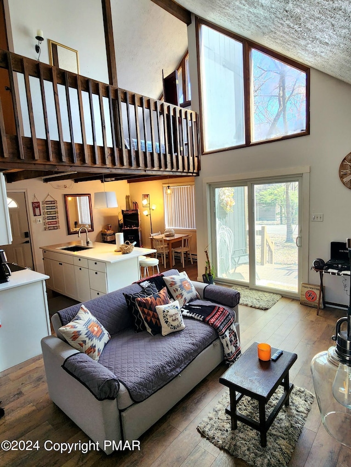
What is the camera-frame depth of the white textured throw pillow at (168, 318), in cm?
246.1
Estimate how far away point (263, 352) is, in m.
1.980
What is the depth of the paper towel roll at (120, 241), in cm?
437.9
